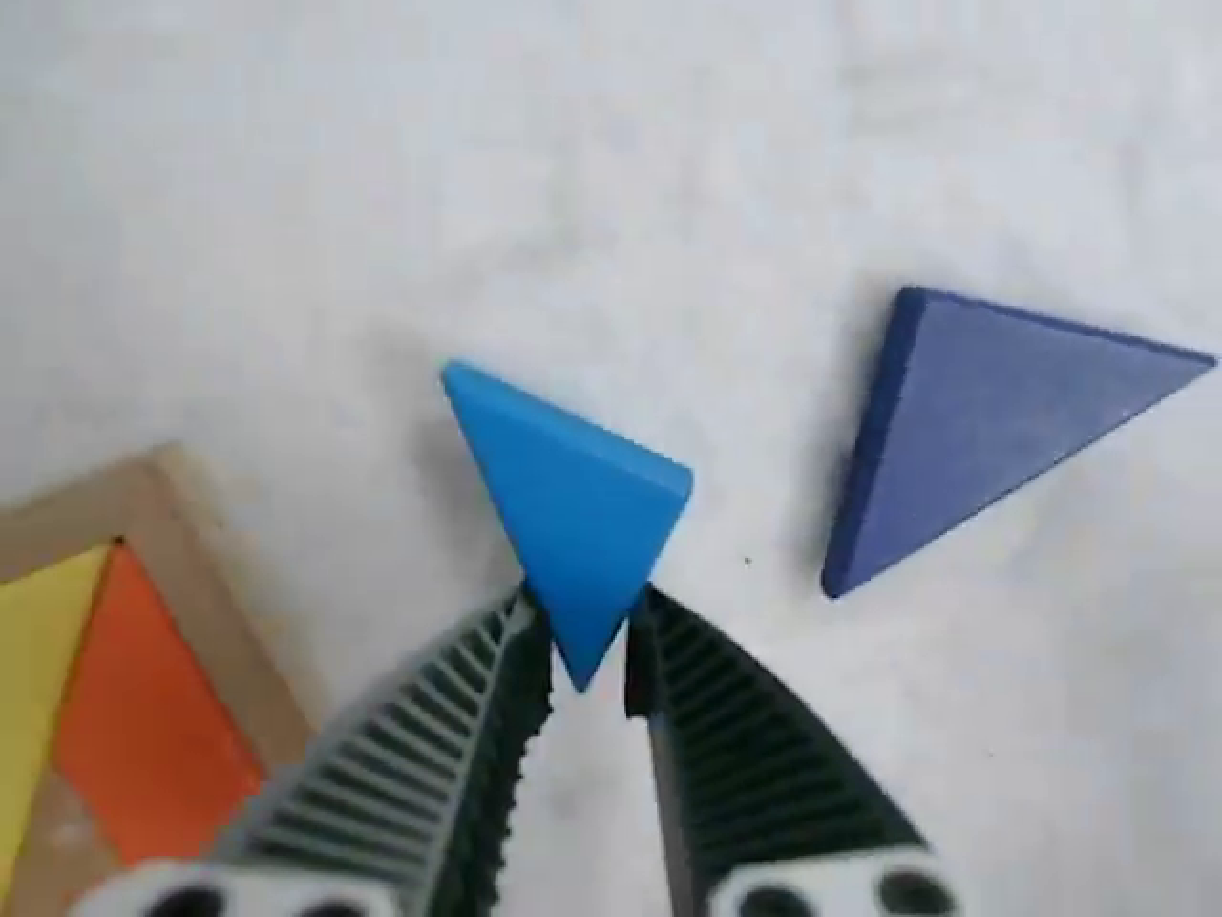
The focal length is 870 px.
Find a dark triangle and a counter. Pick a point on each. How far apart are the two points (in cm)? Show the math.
Dark triangle: pixel (984, 430), depth ≈ 12.1 cm
Counter: pixel (575, 172), depth ≈ 11.1 cm
Gap across the image ≈ 6.5 cm
Depth gap = 12.1 − 11.1 = 1.0 cm
Straight-line distance = √(gap across the image² + depth gap²) = √(6.5² + 1.0²) = 6.6 cm
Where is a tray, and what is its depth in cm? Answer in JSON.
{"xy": [201, 562], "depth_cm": 12.4}
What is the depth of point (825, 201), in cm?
11.2
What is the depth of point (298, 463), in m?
0.122
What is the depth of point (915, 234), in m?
0.114
